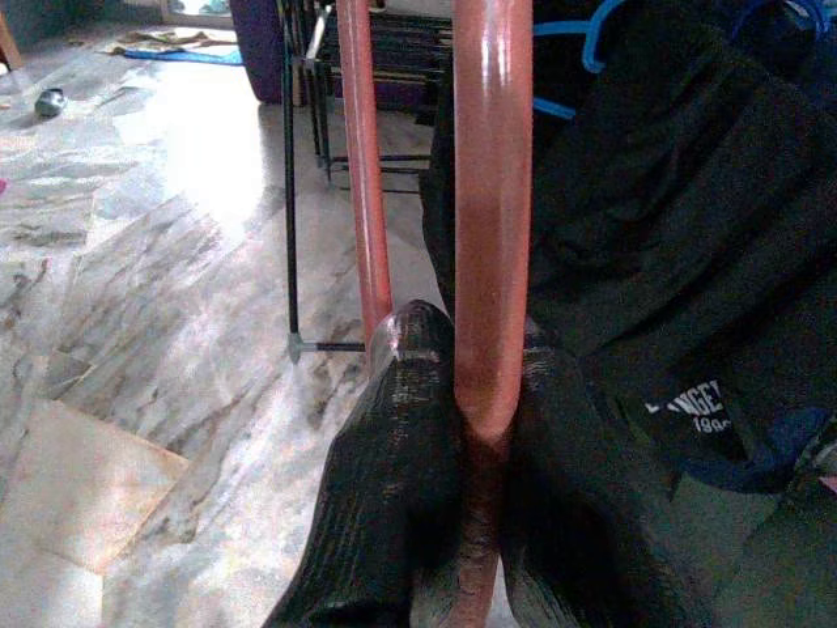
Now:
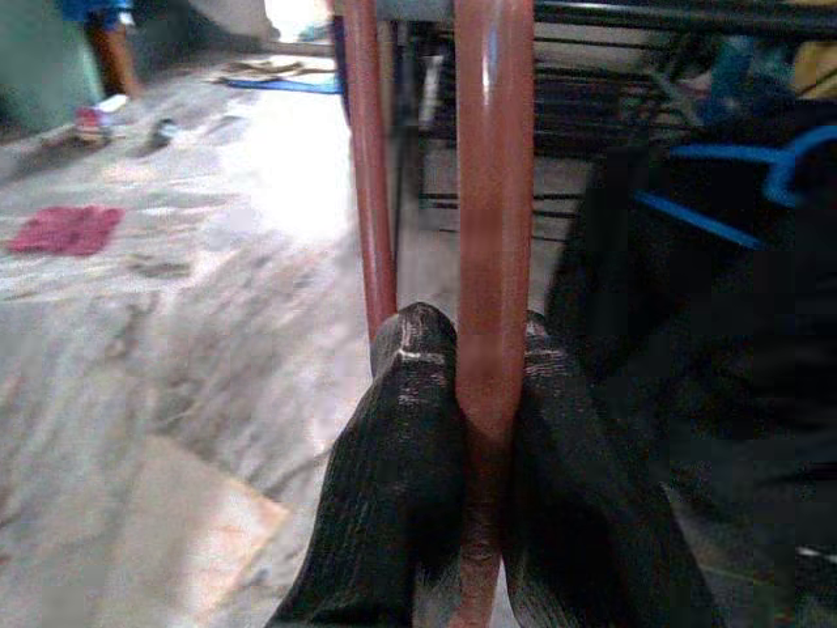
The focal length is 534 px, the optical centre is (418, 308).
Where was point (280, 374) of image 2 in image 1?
[183, 333]
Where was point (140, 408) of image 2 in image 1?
[28, 376]
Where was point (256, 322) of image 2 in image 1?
[158, 285]
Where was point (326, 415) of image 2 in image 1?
[233, 368]
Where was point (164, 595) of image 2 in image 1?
[56, 552]
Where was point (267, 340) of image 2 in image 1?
[170, 302]
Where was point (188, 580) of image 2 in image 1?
[84, 536]
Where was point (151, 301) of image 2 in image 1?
[40, 270]
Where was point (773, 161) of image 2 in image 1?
[586, 32]
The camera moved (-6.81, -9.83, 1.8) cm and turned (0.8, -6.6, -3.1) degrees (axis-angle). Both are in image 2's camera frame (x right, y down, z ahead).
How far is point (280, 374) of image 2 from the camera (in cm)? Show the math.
Same point in image 1: (183, 333)
Lens distortion: small
Without the rotation = (183, 333) rotated by (-0.8, 6.6, 3.1) degrees = (252, 329)
Disparity in y = 329 − 374 = -45 px
Pixels from centre = 329 − 308 = 21 px
Depth = (focal length × move down − pixels from centre × move ahead) ÷ disparity = (534 × (-9.83) − 21 × 1.8) ÷ (-45) = (-5249.22 − 37.8) ÷ (-45) = -5287.02 ÷ (-45) = 117.5 cm
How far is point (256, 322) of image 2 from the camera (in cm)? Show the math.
Same point in image 1: (158, 285)
Lens distortion: small
Without the rotation = (158, 285) rotated by (-0.8, 6.6, 3.1) degrees = (232, 282)
Disparity in y = 282 − 322 = -40 px
Pixels from centre = 282 − 308 = -26 px
Depth = (focal length × move down − pixels from centre × move ahead) ÷ disparity = (534 × (-9.83) − (-26) × 1.8) ÷ (-40) = (-5249.22 − (-46.8)) ÷ (-40) = -5202.42 ÷ (-40) = 130.1 cm
